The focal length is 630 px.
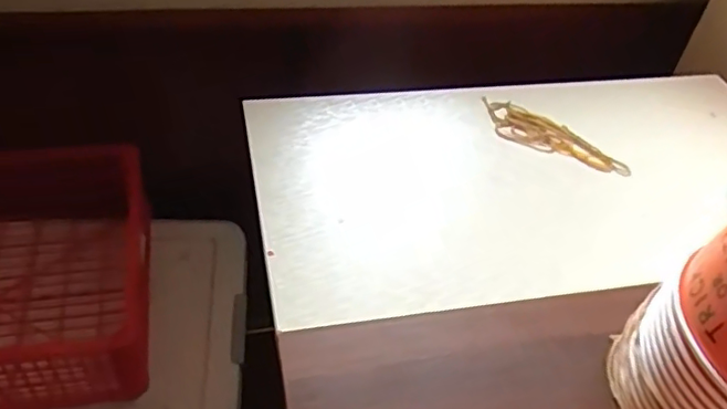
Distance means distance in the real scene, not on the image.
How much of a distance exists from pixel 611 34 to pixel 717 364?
2.658 feet

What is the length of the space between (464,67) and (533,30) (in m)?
0.13

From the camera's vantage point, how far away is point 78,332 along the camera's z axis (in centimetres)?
90.9

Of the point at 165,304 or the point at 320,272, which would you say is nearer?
the point at 320,272

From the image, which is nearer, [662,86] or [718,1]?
[662,86]

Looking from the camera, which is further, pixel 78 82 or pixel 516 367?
pixel 78 82

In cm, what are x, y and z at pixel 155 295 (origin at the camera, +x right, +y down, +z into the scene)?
(-34.1, 14.9, 103.0)

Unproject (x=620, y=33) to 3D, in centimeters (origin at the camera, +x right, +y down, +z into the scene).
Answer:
(42.7, -28.4, 104.7)

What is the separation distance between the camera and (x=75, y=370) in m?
0.80

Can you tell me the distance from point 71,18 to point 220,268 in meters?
0.45

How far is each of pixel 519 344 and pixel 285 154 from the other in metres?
0.28

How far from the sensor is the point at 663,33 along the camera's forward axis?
103.2 centimetres

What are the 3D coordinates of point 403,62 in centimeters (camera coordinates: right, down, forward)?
(6.5, -23.0, 102.2)

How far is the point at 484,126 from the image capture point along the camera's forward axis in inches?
26.67

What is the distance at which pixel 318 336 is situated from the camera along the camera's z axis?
1.502 ft

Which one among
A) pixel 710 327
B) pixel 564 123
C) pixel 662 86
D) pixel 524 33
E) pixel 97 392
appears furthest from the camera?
pixel 524 33

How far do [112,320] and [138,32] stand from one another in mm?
416

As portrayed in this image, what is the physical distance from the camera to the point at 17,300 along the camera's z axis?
918 mm

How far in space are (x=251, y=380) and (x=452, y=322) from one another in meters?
0.47

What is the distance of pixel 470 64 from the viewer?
106.2 cm

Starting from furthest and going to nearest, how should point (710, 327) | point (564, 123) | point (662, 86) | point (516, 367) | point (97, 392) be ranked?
point (97, 392) → point (662, 86) → point (564, 123) → point (516, 367) → point (710, 327)

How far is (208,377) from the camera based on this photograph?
2.918 feet

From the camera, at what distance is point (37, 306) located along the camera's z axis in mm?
919
